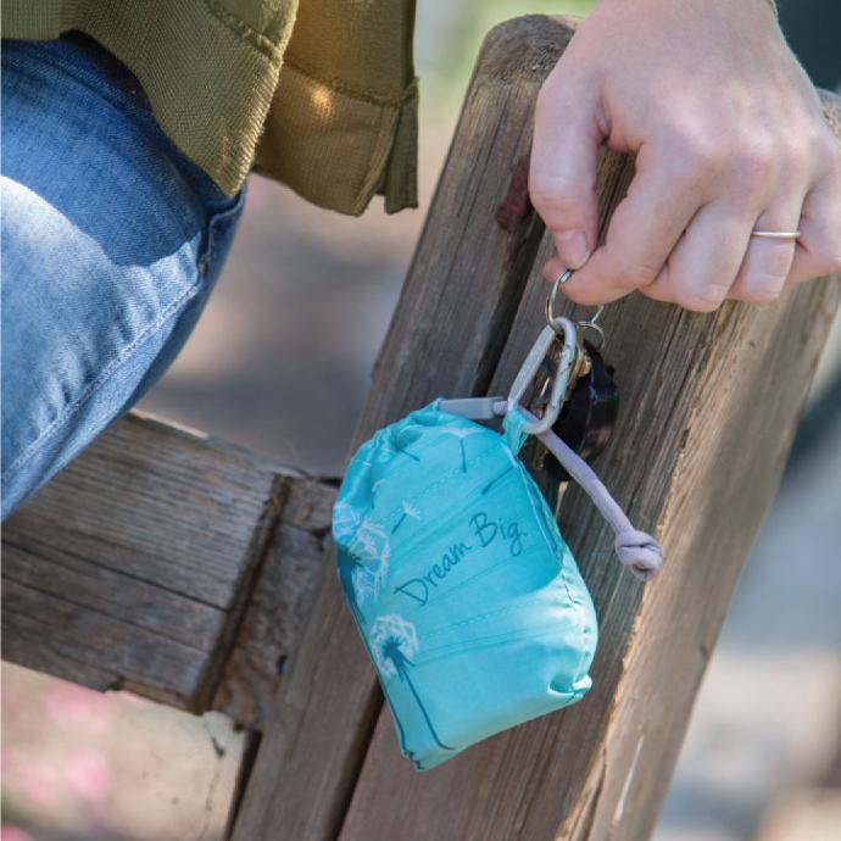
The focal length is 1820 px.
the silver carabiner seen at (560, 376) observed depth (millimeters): 642
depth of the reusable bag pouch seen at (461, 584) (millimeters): 623
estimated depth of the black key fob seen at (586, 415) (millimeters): 650
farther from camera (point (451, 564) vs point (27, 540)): point (27, 540)
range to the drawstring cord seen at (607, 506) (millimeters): 635
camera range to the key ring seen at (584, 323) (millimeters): 658
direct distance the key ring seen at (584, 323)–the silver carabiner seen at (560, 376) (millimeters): 27
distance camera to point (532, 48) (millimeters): 706
